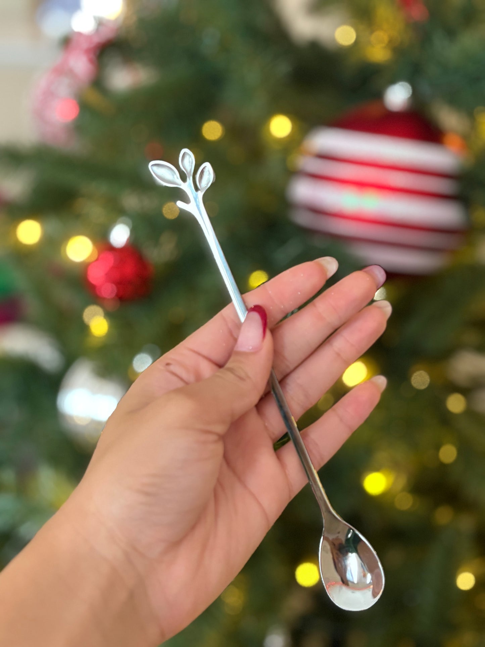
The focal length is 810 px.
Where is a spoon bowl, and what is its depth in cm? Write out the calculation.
Location: (348, 566)
Edges: (328, 509), (364, 610)
Size in the image = √((364 − 328)² + (610 − 509)²) = 107 px
Physical size ≈ 3.3 cm
Distance = focal length × physical size / size in the image = 810 × 3.3 / 107 = 25.0 cm
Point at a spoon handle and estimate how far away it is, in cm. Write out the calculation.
Location: (272, 378)
Edges: (200, 204), (326, 510)
Size in the image = √((326 − 200)² + (510 − 204)²) = 331 px
Physical size ≈ 10.3 cm
Distance = focal length × physical size / size in the image = 810 × 10.3 / 331 = 25.2 cm
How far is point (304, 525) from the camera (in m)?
0.37
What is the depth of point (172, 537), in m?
0.24
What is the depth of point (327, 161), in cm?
28.9
